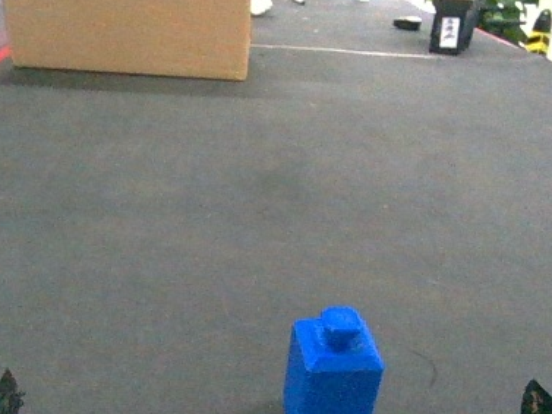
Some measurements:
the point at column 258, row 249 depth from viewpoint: 58 cm
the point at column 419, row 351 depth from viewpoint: 45 cm
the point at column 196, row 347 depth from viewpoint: 43 cm
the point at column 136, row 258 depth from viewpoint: 54 cm
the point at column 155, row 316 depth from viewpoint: 46 cm
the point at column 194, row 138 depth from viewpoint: 86 cm
